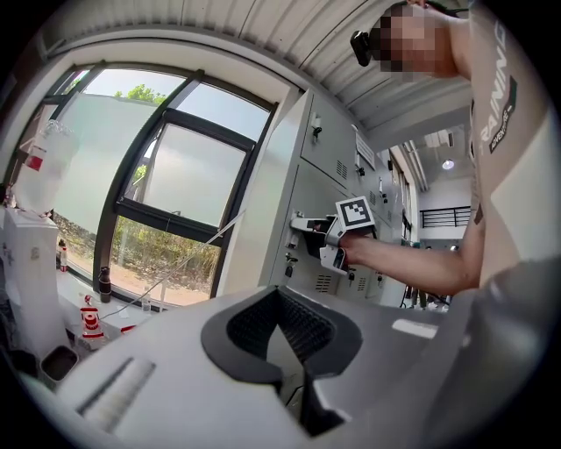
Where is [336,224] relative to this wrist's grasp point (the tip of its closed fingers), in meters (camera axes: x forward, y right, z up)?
(0.142, 0.108, 0.050)

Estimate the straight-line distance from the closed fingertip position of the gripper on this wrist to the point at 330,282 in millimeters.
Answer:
408

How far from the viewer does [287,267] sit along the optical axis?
32.7 cm

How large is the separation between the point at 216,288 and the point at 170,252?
438 mm

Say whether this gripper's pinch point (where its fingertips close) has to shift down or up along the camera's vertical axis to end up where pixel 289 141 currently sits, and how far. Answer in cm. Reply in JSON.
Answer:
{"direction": "up", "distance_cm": 35.0}

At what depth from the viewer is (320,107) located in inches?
18.70

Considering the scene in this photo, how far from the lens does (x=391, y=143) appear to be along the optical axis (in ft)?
4.09

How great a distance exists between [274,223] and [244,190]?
2.532ft

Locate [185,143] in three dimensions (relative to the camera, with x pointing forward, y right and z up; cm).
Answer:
(86.4, -76.9, 66.2)

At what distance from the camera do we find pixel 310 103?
44.8 cm

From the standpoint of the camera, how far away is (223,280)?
839 millimetres

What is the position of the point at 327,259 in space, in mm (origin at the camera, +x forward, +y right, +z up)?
(264, 103, -76)

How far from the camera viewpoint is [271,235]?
0.34 m

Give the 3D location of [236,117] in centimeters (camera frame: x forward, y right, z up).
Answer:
(105.8, -41.0, 102.9)

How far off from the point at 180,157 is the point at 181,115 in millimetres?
395

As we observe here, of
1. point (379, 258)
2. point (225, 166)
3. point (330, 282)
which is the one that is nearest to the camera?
point (379, 258)

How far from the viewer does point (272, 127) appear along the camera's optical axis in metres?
1.05

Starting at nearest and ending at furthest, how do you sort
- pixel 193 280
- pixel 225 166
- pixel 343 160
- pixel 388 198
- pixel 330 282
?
pixel 330 282
pixel 343 160
pixel 388 198
pixel 193 280
pixel 225 166

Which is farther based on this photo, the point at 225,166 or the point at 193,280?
the point at 225,166

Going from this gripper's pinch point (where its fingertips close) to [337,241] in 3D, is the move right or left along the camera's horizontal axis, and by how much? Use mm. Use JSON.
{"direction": "right", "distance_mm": 108}

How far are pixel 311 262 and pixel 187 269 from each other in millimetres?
958

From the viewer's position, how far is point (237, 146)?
1.04 meters

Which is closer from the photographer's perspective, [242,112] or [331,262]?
[331,262]

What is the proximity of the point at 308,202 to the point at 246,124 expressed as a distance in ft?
3.95

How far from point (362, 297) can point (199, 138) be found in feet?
5.25

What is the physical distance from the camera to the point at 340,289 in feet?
1.53

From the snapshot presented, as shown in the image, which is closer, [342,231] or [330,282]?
[342,231]
